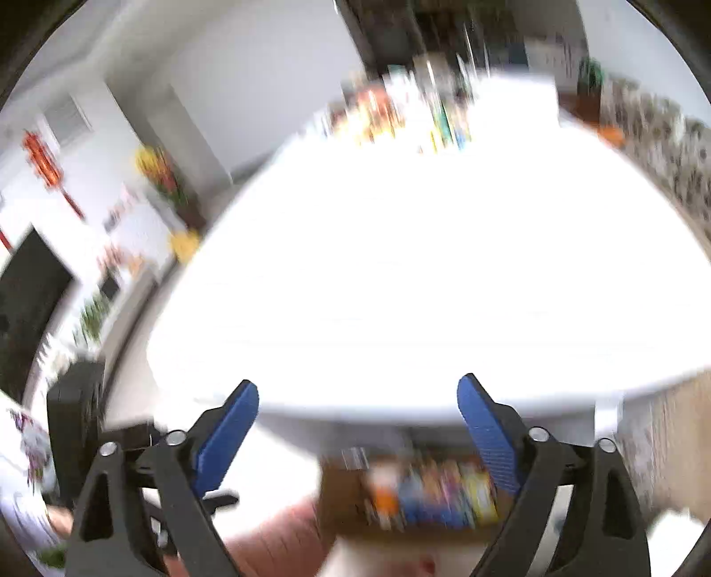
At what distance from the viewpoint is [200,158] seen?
10.458 ft

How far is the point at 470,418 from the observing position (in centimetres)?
9.2

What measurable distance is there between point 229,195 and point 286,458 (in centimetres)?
340.4

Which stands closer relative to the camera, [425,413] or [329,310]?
[425,413]

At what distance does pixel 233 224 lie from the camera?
488 mm

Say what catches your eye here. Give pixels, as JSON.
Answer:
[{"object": "patterned sofa", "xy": [657, 142]}]

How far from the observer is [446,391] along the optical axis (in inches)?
6.88

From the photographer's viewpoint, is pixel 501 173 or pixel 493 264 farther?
pixel 501 173

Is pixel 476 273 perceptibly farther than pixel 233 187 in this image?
No

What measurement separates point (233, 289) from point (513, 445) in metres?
0.356

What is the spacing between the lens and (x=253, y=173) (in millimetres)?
3411

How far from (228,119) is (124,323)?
2.848 meters

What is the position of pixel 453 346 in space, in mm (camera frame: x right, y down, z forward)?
(70, 28, 193)

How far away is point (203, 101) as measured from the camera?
2.421 m

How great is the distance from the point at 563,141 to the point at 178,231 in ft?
10.486

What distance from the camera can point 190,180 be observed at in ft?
11.504

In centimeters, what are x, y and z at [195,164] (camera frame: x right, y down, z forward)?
(-254.7, -224.6, 327.7)

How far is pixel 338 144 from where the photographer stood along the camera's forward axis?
524 millimetres
